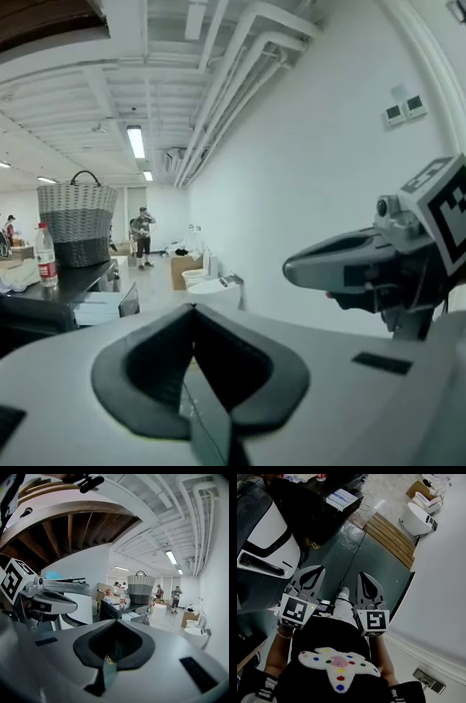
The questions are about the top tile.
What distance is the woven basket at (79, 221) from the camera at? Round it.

Looks like 63 cm.

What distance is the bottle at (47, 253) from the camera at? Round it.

Looks like 40 cm.

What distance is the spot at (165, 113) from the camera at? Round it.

Looks like 208 cm.

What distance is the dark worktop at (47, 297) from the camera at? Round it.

Looks like 34 cm.

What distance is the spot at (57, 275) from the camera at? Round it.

Looks like 51 cm.

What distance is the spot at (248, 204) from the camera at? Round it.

Looks like 210 cm.

